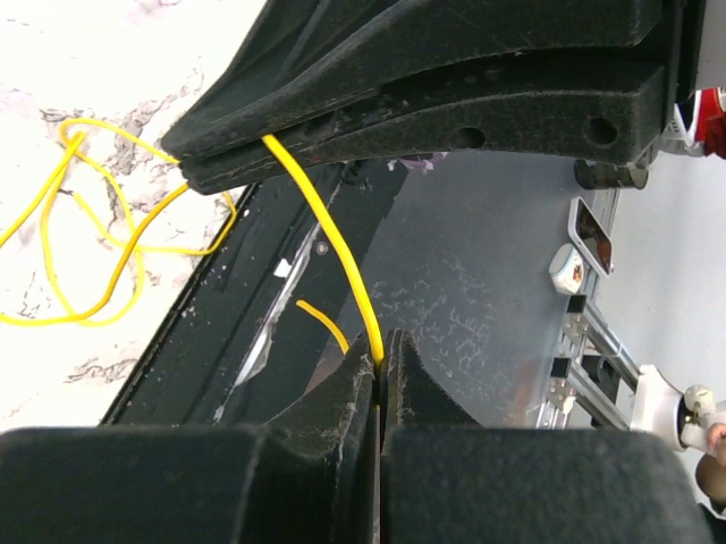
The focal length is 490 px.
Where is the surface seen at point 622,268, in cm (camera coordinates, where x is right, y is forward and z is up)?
(132.4, 238.6, 2.0)

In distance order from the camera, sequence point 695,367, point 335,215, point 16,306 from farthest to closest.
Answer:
1. point 695,367
2. point 335,215
3. point 16,306

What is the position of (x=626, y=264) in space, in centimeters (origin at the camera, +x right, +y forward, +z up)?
(134.3, 237.7, 3.8)

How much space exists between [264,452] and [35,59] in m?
0.371

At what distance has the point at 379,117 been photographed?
0.124 m

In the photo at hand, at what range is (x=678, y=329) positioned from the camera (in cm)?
206.7

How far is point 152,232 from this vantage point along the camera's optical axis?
14.08 inches

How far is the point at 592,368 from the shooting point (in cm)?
79.0

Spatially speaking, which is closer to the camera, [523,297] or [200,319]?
[200,319]

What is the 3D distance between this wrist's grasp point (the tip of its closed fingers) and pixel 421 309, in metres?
0.385

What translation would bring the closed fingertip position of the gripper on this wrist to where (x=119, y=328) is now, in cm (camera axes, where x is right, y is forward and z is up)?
(-16.8, 19.1, -1.7)

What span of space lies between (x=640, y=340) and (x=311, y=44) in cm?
243.7

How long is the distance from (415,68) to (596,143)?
46 millimetres

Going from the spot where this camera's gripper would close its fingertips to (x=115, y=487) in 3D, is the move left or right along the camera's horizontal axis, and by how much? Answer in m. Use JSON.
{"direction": "left", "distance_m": 0.023}

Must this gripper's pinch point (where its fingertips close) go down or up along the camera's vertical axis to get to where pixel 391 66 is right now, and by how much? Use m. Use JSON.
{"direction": "up", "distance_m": 0.068}

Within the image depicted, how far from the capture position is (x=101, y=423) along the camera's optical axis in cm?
33.1

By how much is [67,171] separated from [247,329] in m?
0.161

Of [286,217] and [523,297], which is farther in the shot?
[523,297]

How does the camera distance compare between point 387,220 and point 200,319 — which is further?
point 387,220

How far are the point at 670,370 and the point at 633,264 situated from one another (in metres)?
0.580

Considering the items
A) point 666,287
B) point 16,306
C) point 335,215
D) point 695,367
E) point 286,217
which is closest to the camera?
point 16,306

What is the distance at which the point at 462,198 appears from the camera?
58.4 cm

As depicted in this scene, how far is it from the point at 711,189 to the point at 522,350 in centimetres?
228.2

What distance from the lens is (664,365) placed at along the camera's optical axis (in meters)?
2.032

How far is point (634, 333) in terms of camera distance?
2.180 metres

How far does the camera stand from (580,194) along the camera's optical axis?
79.1 cm

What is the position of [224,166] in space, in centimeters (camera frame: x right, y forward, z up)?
(-3.7, 13.8, 2.9)
